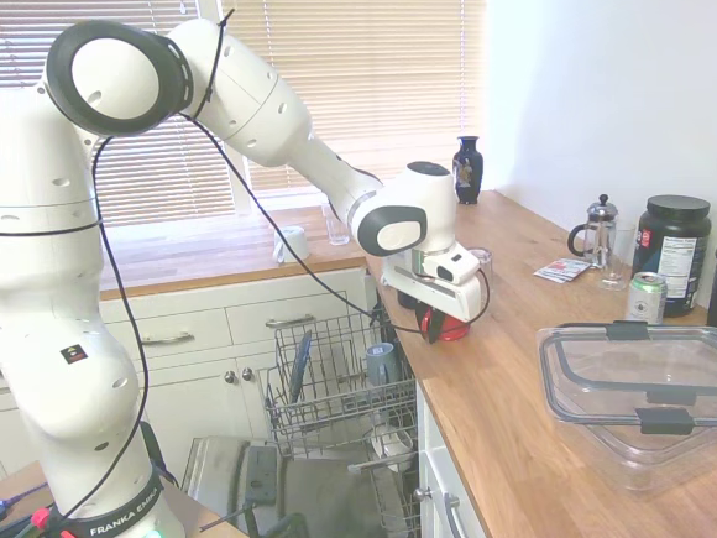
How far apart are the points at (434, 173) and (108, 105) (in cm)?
42.9
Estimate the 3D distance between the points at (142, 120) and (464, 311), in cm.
53.9
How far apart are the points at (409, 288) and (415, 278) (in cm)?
2.9
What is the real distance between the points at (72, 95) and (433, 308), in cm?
61.1
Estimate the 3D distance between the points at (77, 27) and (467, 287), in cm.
59.0
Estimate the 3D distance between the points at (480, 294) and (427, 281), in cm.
9.6
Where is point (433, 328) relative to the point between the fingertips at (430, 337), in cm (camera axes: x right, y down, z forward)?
0.2, -2.1, -3.5
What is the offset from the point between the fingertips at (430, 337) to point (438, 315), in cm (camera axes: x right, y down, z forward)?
1.0, -4.5, -5.3
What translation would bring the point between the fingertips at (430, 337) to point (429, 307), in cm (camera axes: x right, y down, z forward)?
-0.6, -6.1, -5.4
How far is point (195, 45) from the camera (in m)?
0.523
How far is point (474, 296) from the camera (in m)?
0.802
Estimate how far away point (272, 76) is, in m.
0.579
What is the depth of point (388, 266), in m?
0.904
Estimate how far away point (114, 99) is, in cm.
44.4
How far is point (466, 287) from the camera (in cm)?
78.9
